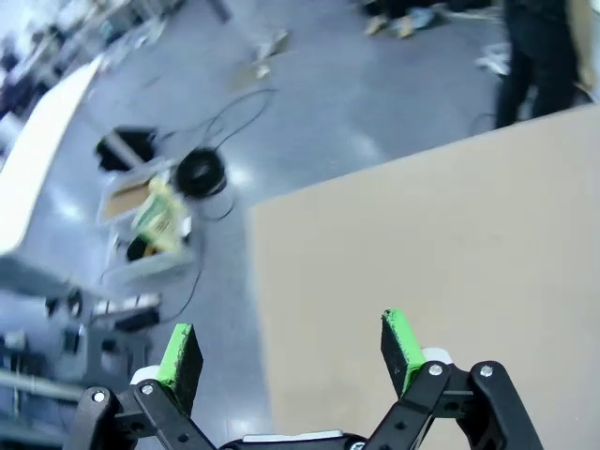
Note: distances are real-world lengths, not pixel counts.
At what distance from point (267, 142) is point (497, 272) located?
173.3 centimetres

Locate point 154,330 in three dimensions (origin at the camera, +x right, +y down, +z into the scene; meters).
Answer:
(-0.780, 0.541, 1.661)

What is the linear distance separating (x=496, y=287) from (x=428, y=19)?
2.419 meters

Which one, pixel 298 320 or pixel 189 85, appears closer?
pixel 298 320

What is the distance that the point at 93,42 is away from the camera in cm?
418.5

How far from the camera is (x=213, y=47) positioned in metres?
2.834

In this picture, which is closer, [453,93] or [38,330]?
[453,93]

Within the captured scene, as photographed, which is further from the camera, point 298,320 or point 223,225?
point 223,225

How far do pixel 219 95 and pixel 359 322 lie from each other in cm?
235.2

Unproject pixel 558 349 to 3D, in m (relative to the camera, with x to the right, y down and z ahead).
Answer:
(0.346, 0.160, 0.341)

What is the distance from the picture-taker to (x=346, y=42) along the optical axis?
2.213 meters

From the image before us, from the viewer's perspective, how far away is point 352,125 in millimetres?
1825

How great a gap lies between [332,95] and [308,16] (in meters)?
1.182

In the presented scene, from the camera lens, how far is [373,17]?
7.080 ft

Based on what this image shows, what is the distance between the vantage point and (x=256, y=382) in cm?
136.8

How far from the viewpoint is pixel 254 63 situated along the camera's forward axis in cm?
245.3

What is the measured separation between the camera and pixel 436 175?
512mm

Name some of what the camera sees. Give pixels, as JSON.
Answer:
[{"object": "black cable coil", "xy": [200, 170]}, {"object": "clear bin", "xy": [155, 211]}]
